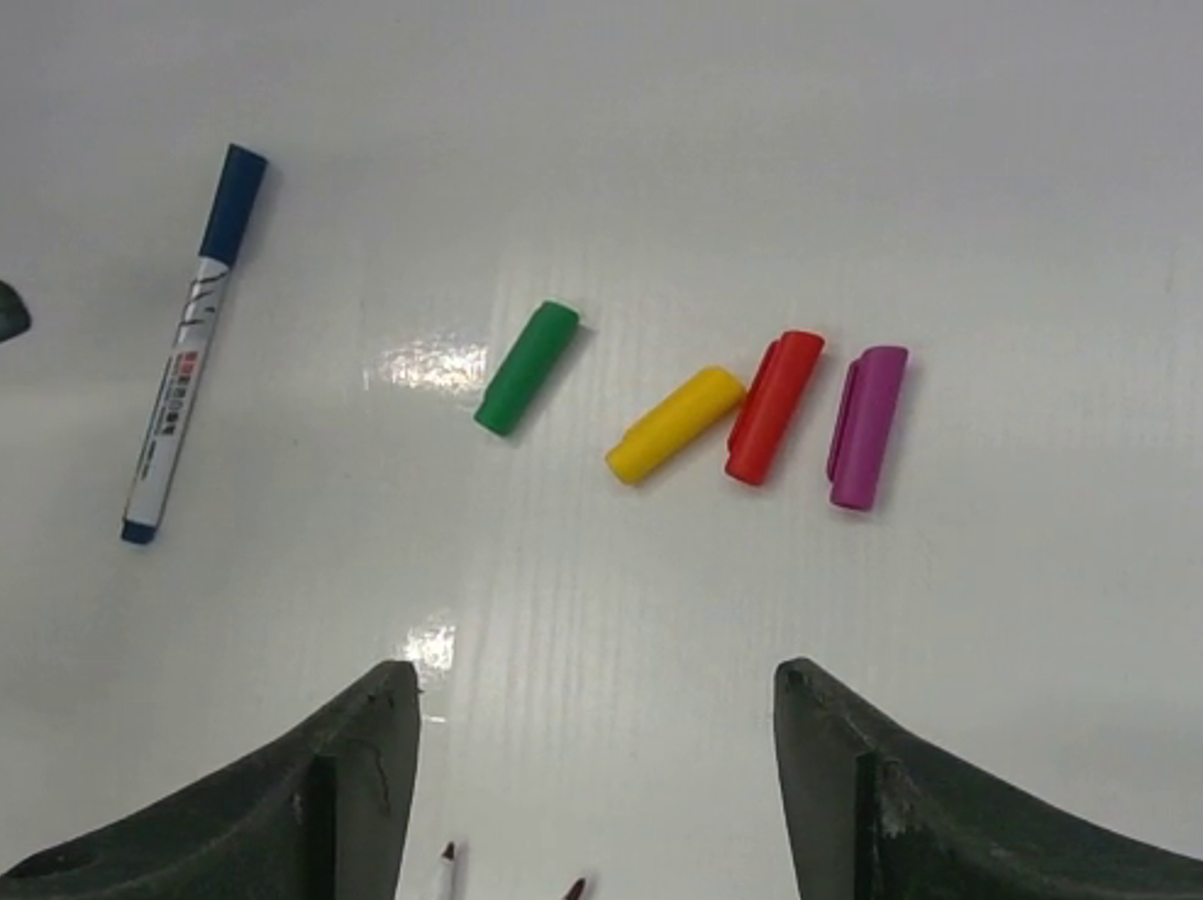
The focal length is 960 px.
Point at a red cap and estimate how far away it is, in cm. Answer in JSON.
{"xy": [772, 406], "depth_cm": 25.1}
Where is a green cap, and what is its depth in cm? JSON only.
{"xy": [523, 369], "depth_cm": 27.8}
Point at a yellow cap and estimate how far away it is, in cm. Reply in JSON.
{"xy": [672, 425], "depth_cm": 26.1}
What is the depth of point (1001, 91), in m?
0.248
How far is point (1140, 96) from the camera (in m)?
0.237
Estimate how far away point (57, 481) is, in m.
0.346
